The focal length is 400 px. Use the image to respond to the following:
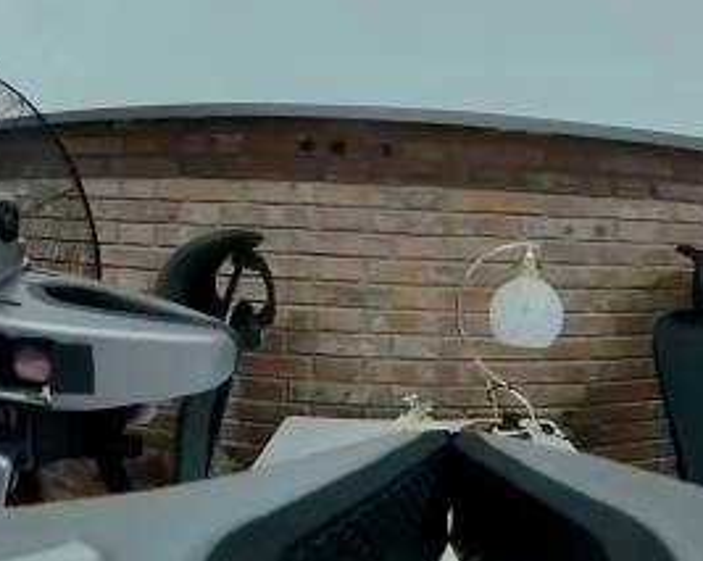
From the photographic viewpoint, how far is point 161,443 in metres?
1.032

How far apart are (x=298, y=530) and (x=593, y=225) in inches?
38.14

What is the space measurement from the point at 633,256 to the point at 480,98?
544 millimetres

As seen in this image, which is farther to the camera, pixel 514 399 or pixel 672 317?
pixel 514 399

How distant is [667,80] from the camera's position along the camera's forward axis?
641 millimetres

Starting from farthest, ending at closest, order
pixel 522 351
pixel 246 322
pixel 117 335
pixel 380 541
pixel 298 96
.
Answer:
pixel 522 351 → pixel 298 96 → pixel 246 322 → pixel 117 335 → pixel 380 541

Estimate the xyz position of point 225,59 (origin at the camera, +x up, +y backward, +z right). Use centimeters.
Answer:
(46.5, -80.2, -29.2)

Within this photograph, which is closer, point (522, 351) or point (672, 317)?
point (672, 317)

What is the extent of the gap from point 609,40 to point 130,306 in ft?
3.193

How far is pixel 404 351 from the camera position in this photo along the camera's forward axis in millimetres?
916

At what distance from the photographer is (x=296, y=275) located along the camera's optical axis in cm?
94.8

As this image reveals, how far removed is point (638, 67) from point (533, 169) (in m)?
0.348

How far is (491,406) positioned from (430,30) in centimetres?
86.3

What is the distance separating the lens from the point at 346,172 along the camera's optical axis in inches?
35.92

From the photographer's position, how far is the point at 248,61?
0.793 metres

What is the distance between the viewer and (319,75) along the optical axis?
77.0 centimetres

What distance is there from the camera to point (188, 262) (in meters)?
0.538

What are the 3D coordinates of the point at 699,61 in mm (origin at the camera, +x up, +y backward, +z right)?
(519, -620, 796)

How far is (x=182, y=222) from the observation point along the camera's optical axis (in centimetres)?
99.0

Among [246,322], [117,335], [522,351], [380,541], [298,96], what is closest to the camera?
[380,541]

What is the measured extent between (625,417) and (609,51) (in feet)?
2.966

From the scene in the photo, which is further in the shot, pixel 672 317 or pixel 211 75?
pixel 211 75

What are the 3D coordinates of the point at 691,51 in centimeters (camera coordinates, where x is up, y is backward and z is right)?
(54.4, -62.1, 77.5)
